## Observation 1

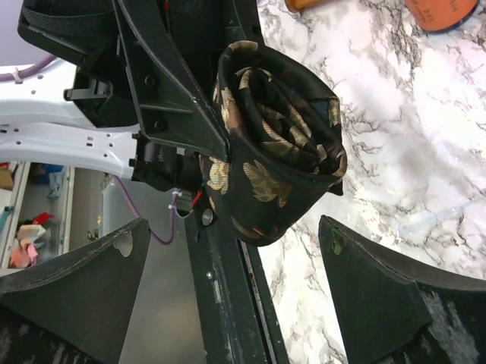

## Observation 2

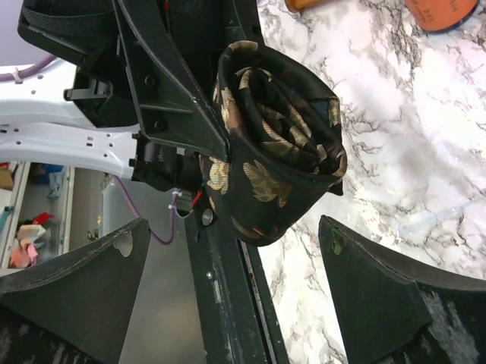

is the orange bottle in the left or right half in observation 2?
right

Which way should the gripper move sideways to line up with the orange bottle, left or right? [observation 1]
right

